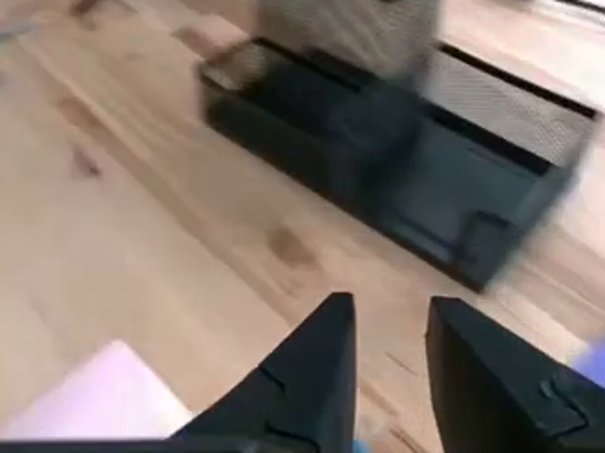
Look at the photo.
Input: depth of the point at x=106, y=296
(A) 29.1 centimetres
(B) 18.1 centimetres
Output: (A) 29.1 centimetres
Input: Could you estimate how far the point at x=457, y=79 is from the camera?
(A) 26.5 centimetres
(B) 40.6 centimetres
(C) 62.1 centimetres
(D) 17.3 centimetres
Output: (B) 40.6 centimetres
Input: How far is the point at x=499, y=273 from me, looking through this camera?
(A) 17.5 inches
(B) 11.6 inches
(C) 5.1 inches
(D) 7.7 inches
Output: (B) 11.6 inches
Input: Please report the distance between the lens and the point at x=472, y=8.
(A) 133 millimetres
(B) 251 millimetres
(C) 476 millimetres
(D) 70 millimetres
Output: (C) 476 millimetres
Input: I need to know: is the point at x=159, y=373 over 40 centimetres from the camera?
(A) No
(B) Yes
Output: (A) No
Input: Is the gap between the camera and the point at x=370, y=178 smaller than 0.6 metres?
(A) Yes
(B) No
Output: (A) Yes
